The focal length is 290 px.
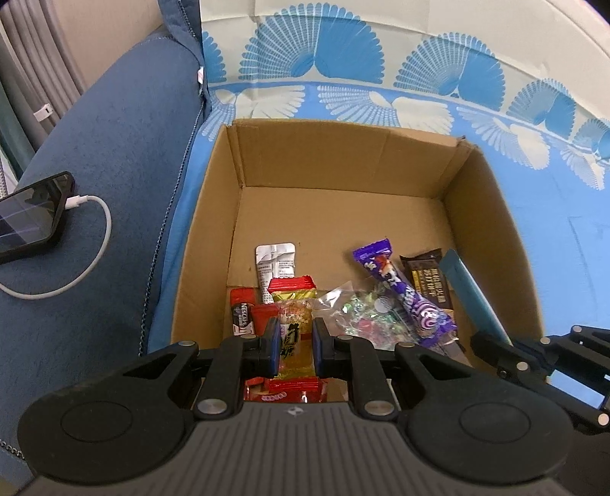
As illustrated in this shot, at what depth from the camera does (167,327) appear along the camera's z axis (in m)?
0.281

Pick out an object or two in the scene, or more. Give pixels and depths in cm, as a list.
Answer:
- gold-and-red candy packet [293, 336]: 14.7 cm
- brown cardboard box [492, 214]: 24.2 cm

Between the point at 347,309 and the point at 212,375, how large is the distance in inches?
8.36

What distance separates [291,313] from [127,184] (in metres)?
0.218

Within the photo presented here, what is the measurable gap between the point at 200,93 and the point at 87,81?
1.878ft

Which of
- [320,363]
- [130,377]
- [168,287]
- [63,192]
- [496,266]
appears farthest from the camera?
[168,287]

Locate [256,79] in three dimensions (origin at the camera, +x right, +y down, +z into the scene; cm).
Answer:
(-7.7, -32.9, 45.7)

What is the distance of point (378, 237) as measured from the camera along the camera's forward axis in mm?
318

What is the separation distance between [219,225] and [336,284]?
0.431ft

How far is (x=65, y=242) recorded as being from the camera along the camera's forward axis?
17.5 cm

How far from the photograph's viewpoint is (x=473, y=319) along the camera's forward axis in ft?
0.524

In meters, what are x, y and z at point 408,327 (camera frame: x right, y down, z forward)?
(0.104, 0.067, 0.247)

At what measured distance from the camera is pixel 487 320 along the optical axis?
14.8 centimetres

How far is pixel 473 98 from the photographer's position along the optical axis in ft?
1.514

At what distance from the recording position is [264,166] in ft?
1.028

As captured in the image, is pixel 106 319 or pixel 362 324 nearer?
pixel 106 319

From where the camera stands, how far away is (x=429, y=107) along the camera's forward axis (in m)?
0.472

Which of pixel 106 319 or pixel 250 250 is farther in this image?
pixel 250 250
